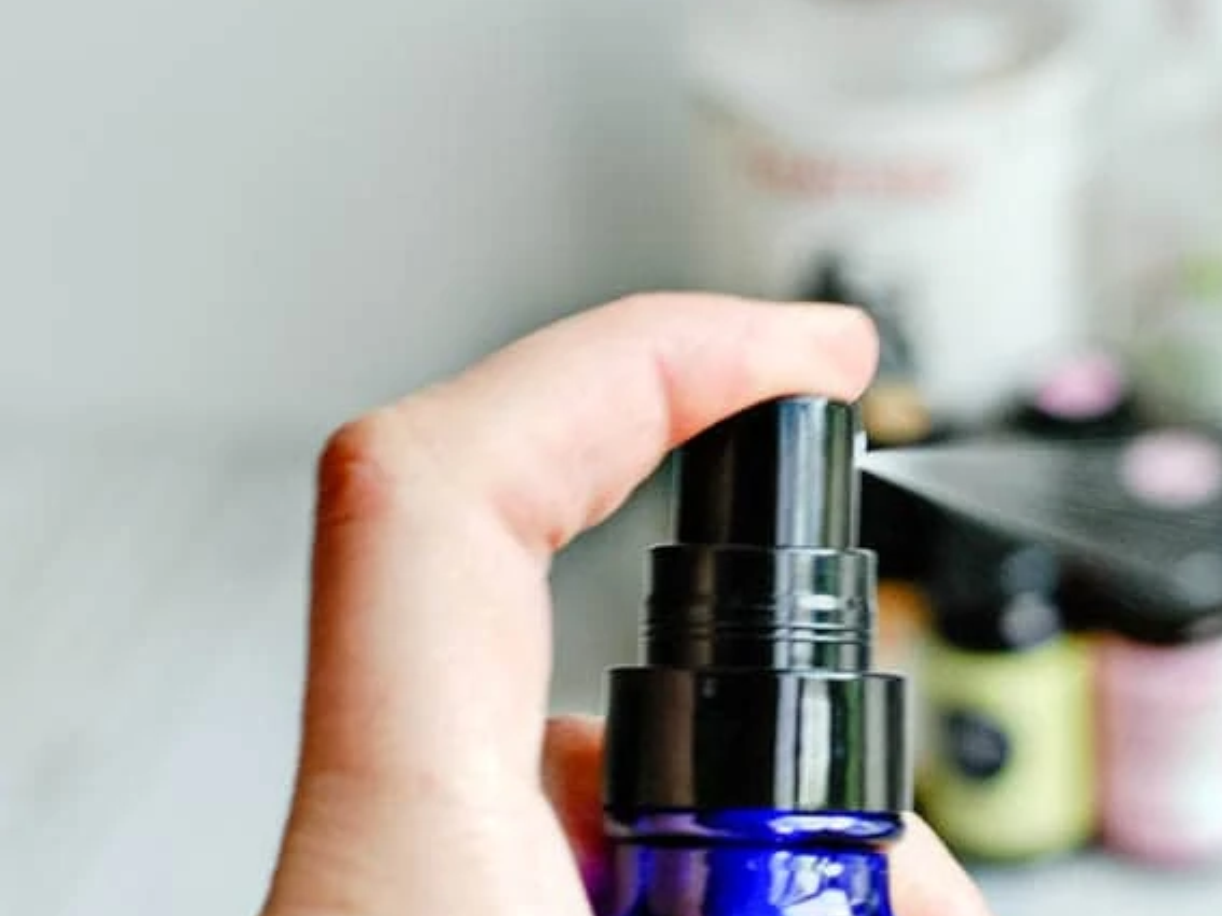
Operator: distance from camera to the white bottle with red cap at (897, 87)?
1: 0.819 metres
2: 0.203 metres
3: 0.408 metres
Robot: 1
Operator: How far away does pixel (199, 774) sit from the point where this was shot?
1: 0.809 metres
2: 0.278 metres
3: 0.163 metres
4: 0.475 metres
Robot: 1
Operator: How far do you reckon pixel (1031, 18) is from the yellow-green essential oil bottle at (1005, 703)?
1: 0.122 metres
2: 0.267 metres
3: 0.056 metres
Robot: 1
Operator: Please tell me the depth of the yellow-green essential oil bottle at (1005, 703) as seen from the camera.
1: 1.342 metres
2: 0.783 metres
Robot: 2
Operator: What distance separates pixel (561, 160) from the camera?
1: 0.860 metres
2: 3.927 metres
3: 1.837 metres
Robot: 1
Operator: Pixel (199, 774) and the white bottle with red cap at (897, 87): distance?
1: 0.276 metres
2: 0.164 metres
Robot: 2
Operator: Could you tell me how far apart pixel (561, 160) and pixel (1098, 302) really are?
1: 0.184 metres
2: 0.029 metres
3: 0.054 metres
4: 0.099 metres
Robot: 4
